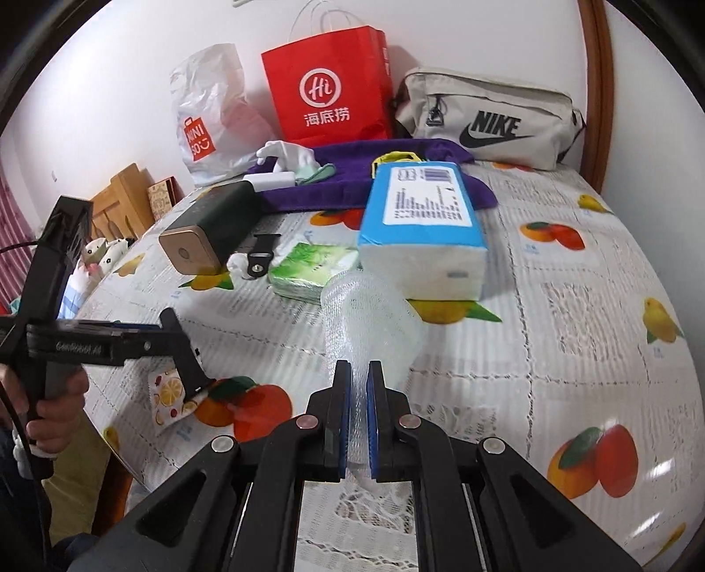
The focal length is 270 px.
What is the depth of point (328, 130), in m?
0.468
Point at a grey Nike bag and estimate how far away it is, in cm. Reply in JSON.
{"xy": [500, 120], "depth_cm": 34.8}
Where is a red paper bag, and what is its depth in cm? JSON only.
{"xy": [331, 80], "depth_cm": 38.5}
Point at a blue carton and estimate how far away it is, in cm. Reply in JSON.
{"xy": [422, 241], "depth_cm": 17.1}
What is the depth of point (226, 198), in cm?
28.2
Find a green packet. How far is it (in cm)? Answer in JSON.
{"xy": [302, 275], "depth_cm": 21.4}
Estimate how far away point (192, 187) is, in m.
0.774
